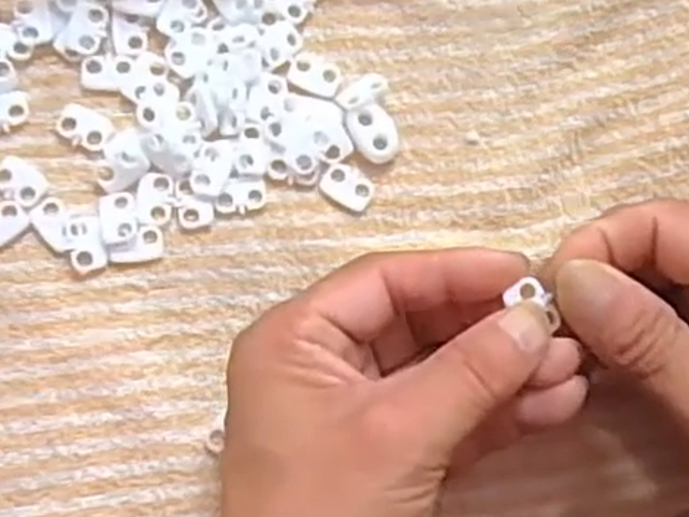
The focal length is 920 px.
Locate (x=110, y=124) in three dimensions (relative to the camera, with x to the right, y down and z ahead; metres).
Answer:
(-0.081, -0.047, 0.320)

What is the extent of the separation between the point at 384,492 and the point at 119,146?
0.509 ft

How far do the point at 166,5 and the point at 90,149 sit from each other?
0.06m

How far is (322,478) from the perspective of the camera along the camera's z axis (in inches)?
9.39

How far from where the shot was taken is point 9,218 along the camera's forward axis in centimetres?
31.3

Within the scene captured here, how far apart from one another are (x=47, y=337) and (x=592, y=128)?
0.20 meters

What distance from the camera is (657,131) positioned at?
0.33 m

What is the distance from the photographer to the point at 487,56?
0.34m

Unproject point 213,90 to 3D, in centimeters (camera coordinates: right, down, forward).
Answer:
(-4.6, -5.9, 32.0)

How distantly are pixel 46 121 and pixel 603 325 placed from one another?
197 mm

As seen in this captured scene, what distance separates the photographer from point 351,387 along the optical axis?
256mm

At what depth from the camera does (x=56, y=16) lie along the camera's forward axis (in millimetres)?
321

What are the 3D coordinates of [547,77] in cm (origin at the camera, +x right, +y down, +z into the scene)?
(7.5, -6.7, 33.6)

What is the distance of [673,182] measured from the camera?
0.33 meters

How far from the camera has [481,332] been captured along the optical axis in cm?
26.4

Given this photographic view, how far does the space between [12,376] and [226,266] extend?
78mm

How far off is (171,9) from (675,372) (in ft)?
0.68

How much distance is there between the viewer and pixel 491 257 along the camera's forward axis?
0.27 metres
